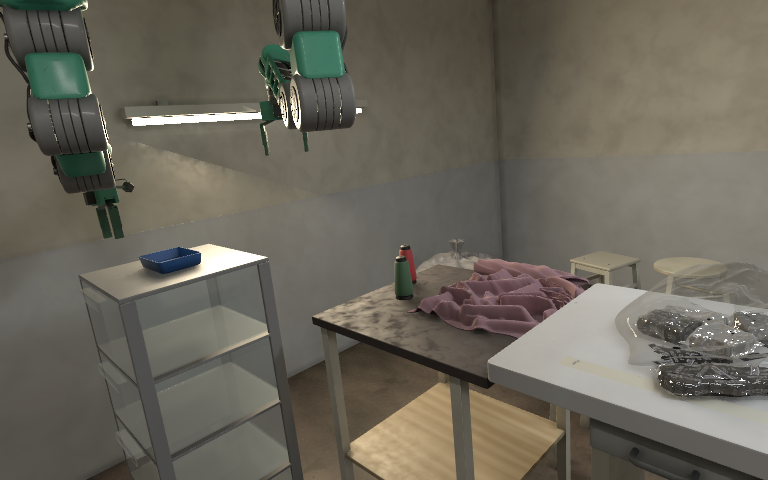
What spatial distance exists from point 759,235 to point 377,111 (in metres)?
2.227

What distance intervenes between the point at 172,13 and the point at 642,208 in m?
2.807

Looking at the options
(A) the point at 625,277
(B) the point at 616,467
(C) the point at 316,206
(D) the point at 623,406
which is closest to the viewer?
(D) the point at 623,406

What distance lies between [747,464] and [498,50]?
3290mm

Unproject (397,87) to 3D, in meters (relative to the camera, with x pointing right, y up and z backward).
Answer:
(0.081, 0.911, -2.779)

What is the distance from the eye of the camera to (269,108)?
132.3 centimetres

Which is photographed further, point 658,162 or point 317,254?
point 658,162

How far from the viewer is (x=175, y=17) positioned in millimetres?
1873

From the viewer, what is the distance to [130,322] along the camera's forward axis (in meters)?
1.074

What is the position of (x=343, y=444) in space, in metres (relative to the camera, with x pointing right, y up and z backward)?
(-0.121, -0.611, -1.390)

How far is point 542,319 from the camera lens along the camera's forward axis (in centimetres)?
113.8

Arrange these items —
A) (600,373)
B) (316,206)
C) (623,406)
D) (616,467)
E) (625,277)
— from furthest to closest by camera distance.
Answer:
(625,277)
(316,206)
(616,467)
(600,373)
(623,406)

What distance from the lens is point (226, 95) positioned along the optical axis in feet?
6.728

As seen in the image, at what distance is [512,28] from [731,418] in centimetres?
319.5

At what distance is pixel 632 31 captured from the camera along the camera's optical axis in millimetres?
2776

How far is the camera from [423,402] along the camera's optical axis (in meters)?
1.619

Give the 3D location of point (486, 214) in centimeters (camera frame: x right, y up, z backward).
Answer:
(78.5, 19.5, -356.2)

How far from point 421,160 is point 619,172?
50.43 inches

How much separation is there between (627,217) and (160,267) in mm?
2834

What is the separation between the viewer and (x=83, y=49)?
837 millimetres

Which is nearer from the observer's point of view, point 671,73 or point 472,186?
point 671,73

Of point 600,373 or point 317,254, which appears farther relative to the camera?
point 317,254

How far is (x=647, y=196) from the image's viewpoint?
2917mm
